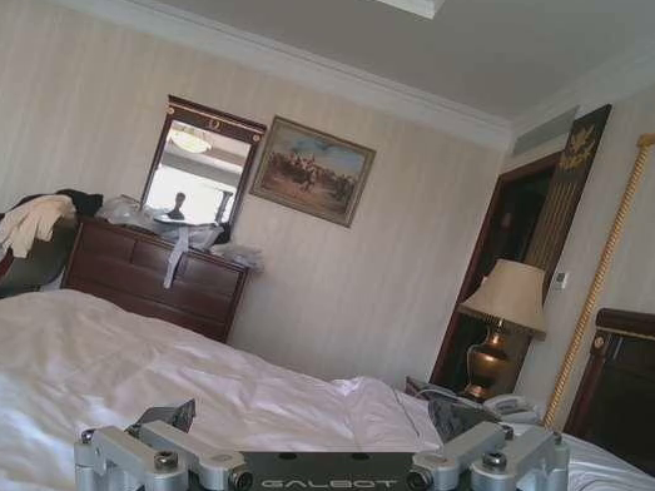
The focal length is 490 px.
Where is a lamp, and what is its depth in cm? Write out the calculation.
Position in the image: (507, 299)
Endpoints: (501, 259), (501, 372)
Size in pixels = 372 - 259 = 113 px
Real size: about 57.1 cm
Distance = focal length * real size / size in pixels = 490 * 57.1 / 113 = 247.6 cm
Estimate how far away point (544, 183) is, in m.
3.337
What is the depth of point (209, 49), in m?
3.670
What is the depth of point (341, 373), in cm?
384.8
